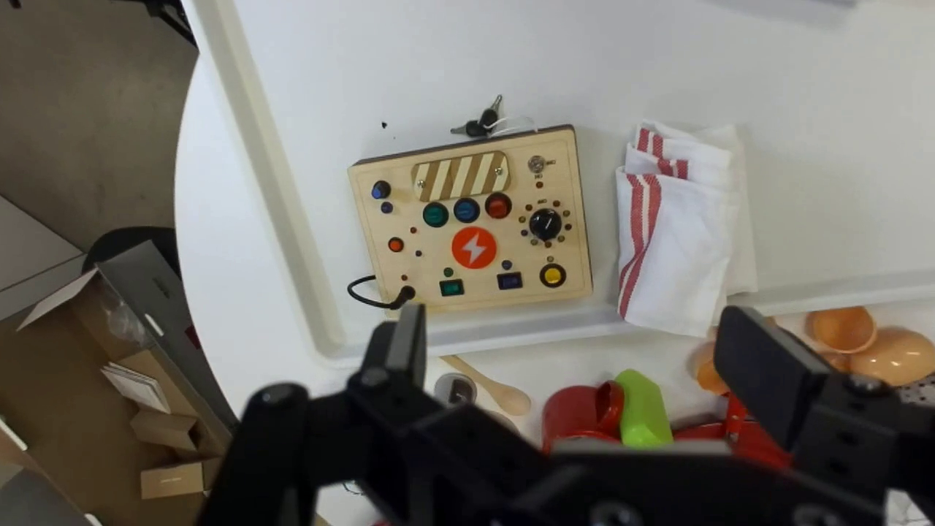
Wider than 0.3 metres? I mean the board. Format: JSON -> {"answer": false}
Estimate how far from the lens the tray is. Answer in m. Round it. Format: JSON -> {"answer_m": 0.44}
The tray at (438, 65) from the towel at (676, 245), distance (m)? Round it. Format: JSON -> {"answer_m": 0.24}
